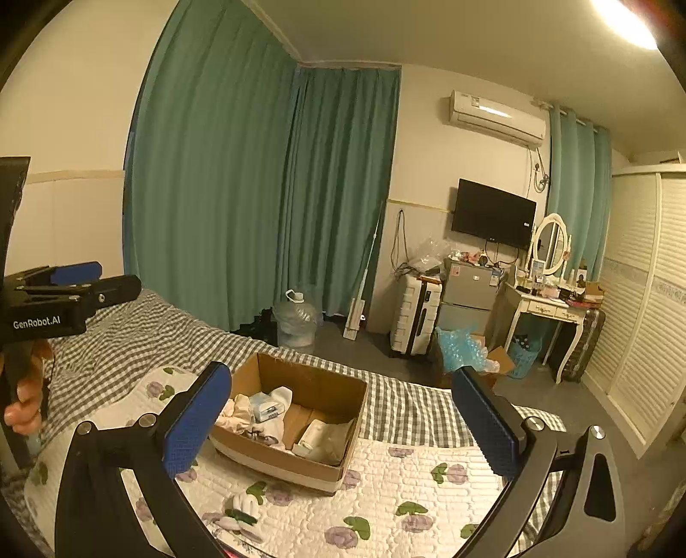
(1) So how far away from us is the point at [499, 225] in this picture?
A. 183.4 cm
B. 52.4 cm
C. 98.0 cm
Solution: A
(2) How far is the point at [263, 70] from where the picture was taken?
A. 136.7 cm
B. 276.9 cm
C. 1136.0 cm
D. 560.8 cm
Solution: A
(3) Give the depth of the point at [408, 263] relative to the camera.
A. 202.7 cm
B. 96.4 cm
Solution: A
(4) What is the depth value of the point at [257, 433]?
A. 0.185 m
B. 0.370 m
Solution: B
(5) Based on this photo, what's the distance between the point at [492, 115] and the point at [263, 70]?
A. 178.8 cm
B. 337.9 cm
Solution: A
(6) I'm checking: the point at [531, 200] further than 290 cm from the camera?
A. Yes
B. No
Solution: B
